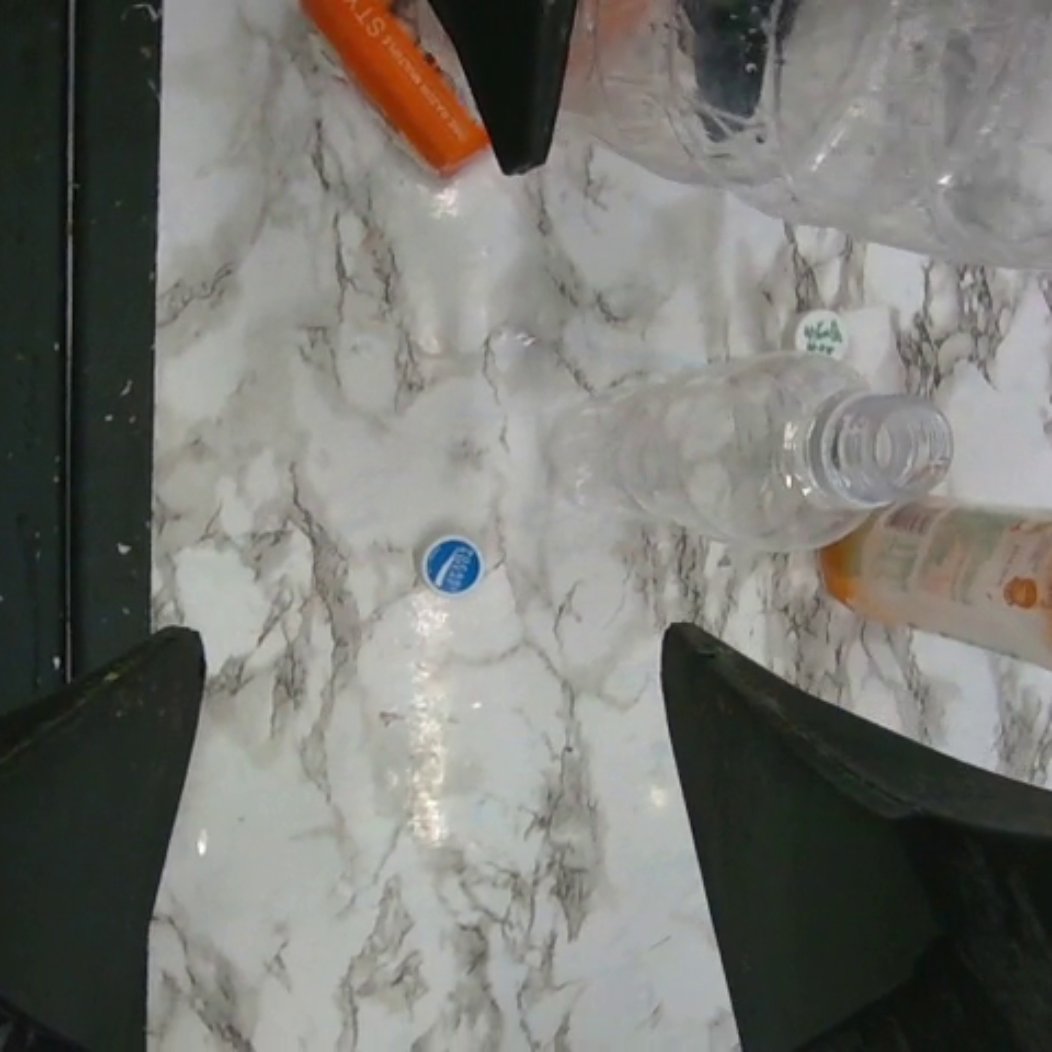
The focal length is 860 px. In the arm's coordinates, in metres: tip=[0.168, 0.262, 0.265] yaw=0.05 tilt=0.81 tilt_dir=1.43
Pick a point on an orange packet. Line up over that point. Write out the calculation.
Orange packet: pixel (378, 49)
Where the gripper would land: (343, 531)
Offset right in the picture: about 0.016 m
Offset up in the picture: about 0.201 m
Picture right, in the arm's axes = (cos(yaw), sin(yaw)) = (cos(0.05), sin(0.05)) = (0.999, 0.050)
Picture up, in the arm's axes = (-sin(yaw), cos(yaw)) = (-0.050, 0.999)
Move = offset right * picture right + offset up * picture up = 0.016 * (0.999, 0.050) + 0.201 * (-0.050, 0.999) = (0.006, 0.202) m
Target = tip + move = (0.168, 0.262) + (0.006, 0.202) = (0.174, 0.464) m
Length of the move = sqrt(0.006^2 + 0.202^2) = 0.202 m
Lined up to begin with (within 0.02 m)? 0.202 >= 0.02, so no
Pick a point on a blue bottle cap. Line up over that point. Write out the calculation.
Blue bottle cap: pixel (450, 568)
Where the gripper would land: (343, 531)
Offset right in the picture: about 0.047 m
Offset up in the picture: about -0.017 m
Picture right, in the arm's axes = (cos(yaw), sin(yaw)) = (cos(0.05), sin(0.05)) = (0.999, 0.050)
Picture up, in the arm's axes = (-sin(yaw), cos(yaw)) = (-0.050, 0.999)
Move = offset right * picture right + offset up * picture up = 0.047 * (0.999, 0.050) + (-0.017) * (-0.050, 0.999) = (0.048, -0.015) m
Target = tip + move = (0.168, 0.262) + (0.048, -0.015) = (0.216, 0.247) m
Length of the move = sqrt(0.048^2 + (-0.015)^2) = 0.050 m
Lined up to begin with (within 0.02 m)? 0.050 >= 0.02, so no
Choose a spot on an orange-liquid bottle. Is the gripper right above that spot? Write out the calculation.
Orange-liquid bottle: pixel (1044, 590)
Where the gripper would land: (343, 531)
Offset right in the picture: about 0.236 m
Offset up in the picture: about -0.016 m
Picture right, in the arm's axes = (cos(yaw), sin(yaw)) = (cos(0.05), sin(0.05)) = (0.999, 0.050)
Picture up, in the arm's axes = (-sin(yaw), cos(yaw)) = (-0.050, 0.999)
Move = offset right * picture right + offset up * picture up = 0.236 * (0.999, 0.050) + (-0.016) * (-0.050, 0.999) = (0.237, -0.004) m
Target = tip + move = (0.168, 0.262) + (0.237, -0.004) = (0.405, 0.258) m
Length of the move = sqrt(0.237^2 + (-0.004)^2) = 0.237 m
Lined up (within 0.02 m)? 0.237 >= 0.02, so no
